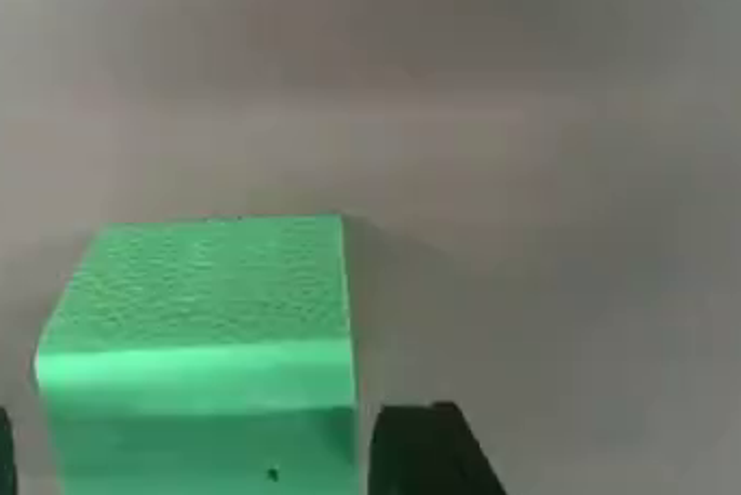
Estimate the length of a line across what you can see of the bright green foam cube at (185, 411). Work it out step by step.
Actual size ~ 6.0 cm
Opposite edges: (45, 416), (360, 407)
Size in pixels = sqrt((360 - 45)**2 + (416 - 407)**2) = 315 px
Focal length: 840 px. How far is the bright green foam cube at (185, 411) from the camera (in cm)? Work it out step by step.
Depth = focal length * actual size / size in pixels = 840 * 6.0 / 315 = 16.0 cm
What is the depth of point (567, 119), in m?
0.192
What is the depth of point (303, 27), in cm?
18.9
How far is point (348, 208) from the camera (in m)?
0.202
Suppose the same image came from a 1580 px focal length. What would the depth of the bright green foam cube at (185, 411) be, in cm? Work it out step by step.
Depth = focal length * actual size / size in pixels = 1580 * 6.0 / 315 = 30.1 cm
